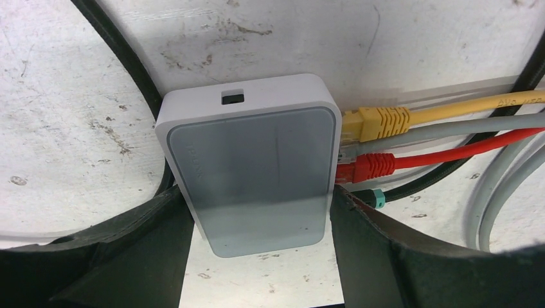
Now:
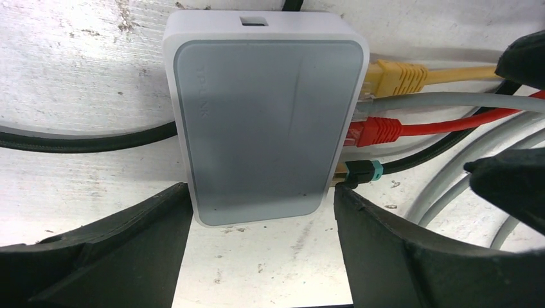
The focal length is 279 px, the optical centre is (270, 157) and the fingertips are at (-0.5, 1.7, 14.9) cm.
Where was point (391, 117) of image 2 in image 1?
[384, 151]
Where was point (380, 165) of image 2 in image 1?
[382, 194]
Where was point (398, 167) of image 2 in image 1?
[401, 194]
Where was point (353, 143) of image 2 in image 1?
[346, 181]
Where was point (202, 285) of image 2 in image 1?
[261, 295]
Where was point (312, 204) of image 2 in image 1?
[317, 235]
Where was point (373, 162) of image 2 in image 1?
[375, 191]
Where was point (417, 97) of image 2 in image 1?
[405, 134]
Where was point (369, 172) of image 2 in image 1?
[370, 202]
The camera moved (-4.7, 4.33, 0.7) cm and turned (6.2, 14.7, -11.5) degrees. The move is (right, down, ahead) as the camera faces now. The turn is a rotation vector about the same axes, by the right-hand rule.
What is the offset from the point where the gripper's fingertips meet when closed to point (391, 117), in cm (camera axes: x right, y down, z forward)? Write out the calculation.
In image 1: (384, 151)
Lens distortion: small
Without the rotation = (384, 151) rotated by (-6.2, -14.7, 11.5) degrees = (304, 195)
Disparity in x = 304 − 391 = -87 px
Pixels from centre = 304 − 270 = 34 px
Depth = (focal length × move right − pixels from centre × move ahead) / disparity = (279 × (-4.7) − 34 × 0.7) / (-87) = (-1311.3 − 23.8) / (-87) = -1335.1 / (-87) = 15.3 cm
Right of the camera = (x − centre x) × depth / focal length = (391 − 270) × 15.3 / 279 = 6.6 cm
Down from the camera = (y − centre y) × depth / focal length = (117 − 157) × 15.3 / 279 = -2.2 cm
From the fingertips = (right, down, depth) − fingertips = (6.6, -2.2, 15.3) − (-0.5, 1.7, 14.9) = (7.1, -3.9, 0.4) cm
Between the fingers? no
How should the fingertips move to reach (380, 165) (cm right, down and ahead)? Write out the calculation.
In image 1: (382, 194)
Lens distortion: small
Without the rotation = (382, 194) rotated by (-6.2, -14.7, 11.5) degrees = (295, 236)
Disparity in x = 295 − 380 = -85 px
Pixels from centre = 295 − 270 = 25 px
Depth = (focal length × move right − pixels from centre × move ahead) / disparity = (279 × (-4.7) − 25 × 0.7) / (-85) = (-1311.3 − 17.5) / (-85) = -1328.8 / (-85) = 15.6 cm
Right of the camera = (x − centre x) × depth / focal length = (380 − 270) × 15.6 / 279 = 6.2 cm
Down from the camera = (y − centre y) × depth / focal length = (165 − 157) × 15.6 / 279 = 0.4 cm
From the fingertips = (right, down, depth) − fingertips = (6.2, 0.4, 15.6) − (-0.5, 1.7, 14.9) = (6.7, -1.3, 0.7) cm
Between the fingers? no
